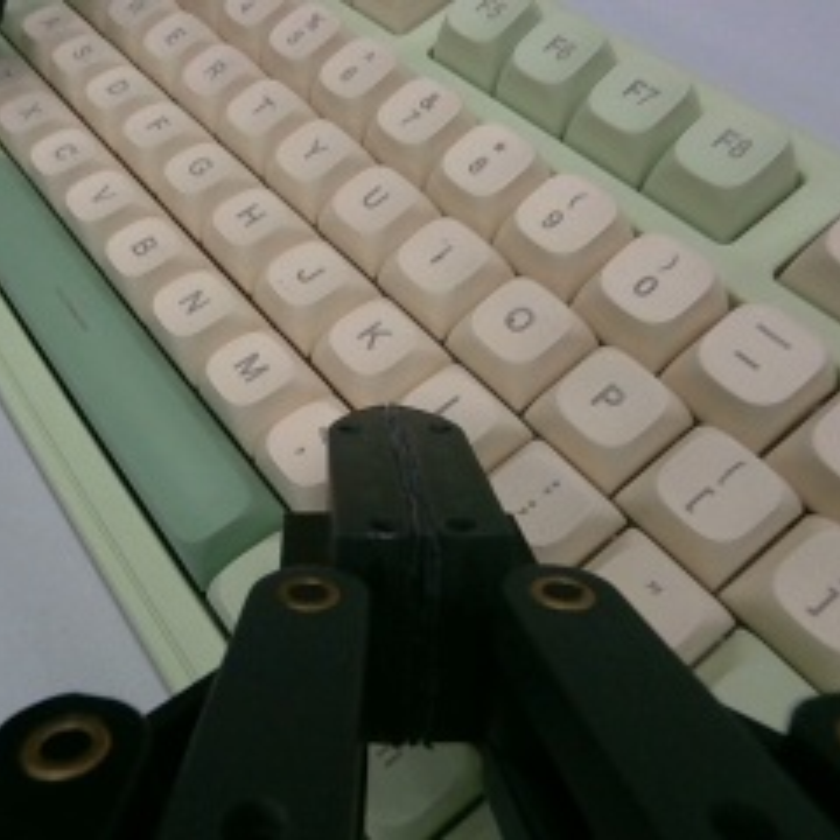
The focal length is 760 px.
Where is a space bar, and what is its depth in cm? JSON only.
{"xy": [204, 498], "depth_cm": 11.9}
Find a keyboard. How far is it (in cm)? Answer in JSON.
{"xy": [274, 215], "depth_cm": 14.4}
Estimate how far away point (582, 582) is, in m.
0.07
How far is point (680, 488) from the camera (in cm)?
10.4
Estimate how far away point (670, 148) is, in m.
0.13
